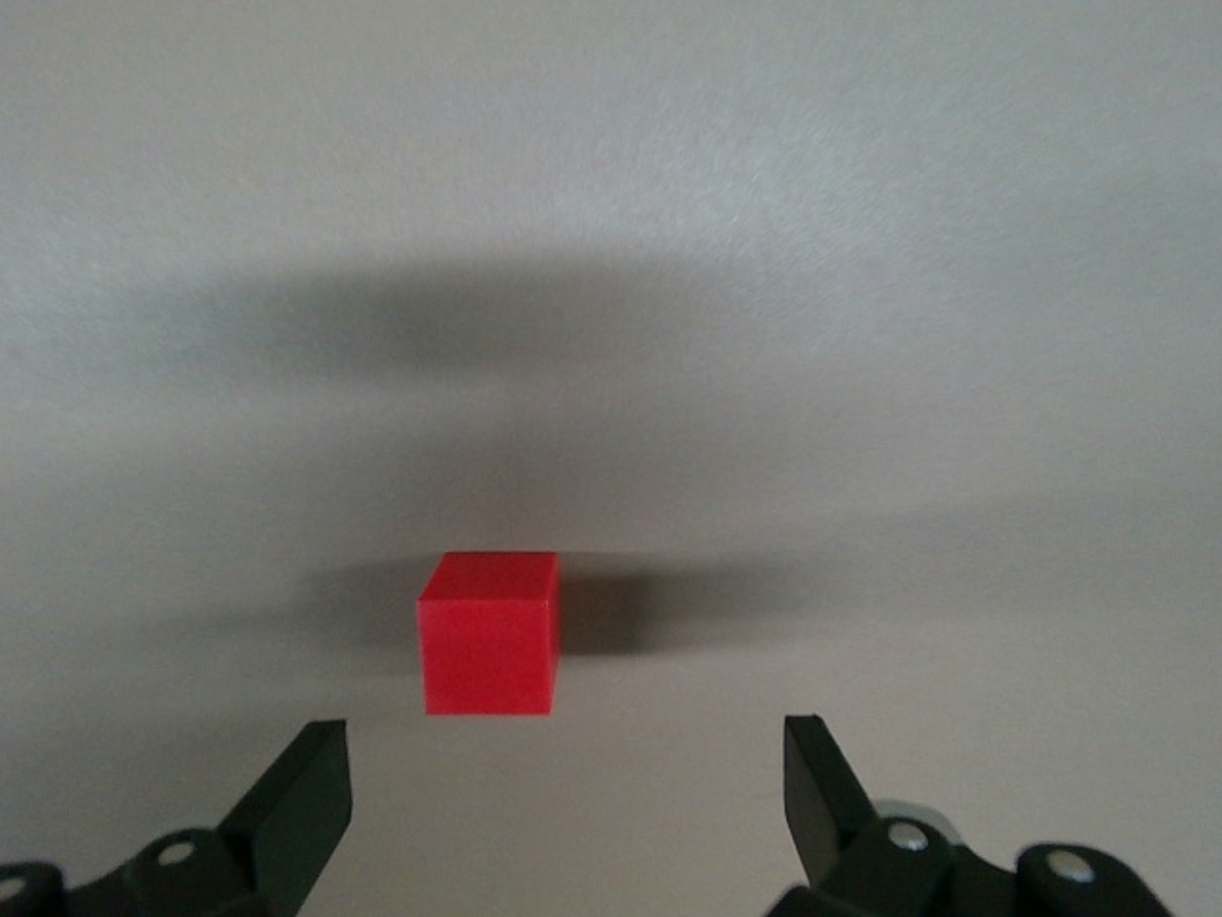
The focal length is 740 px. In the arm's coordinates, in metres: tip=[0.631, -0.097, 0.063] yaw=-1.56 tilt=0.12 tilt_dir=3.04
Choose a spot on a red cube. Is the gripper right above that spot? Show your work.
Red cube: at (489, 602)
Going straight down, the gripper lands at: (581, 598)
Gap right in the picture ≈ -0.024 m
Gap up in the picture ≈ 0.013 m
Picture right, in the arm's axes = (cos(yaw), sin(yaw)) = (cos(-1.56), sin(-1.56)) = (0.011, -1.000)
Picture up, in the arm's axes = (-sin(yaw), cos(yaw)) = (1.000, 0.011)
Move = gap right × picture right + gap up × picture up = -0.024 × (0.011, -1.000) + 0.013 × (1.000, 0.011) = (0.013, 0.024) m
New position = tip + move = (0.631, -0.097) + (0.013, 0.024) = (0.644, -0.073) m
Length of the move = √(0.013² + 0.024²) = 0.027 m
Lined up (within 0.02 m)? 0.027 ≥ 0.02, so no
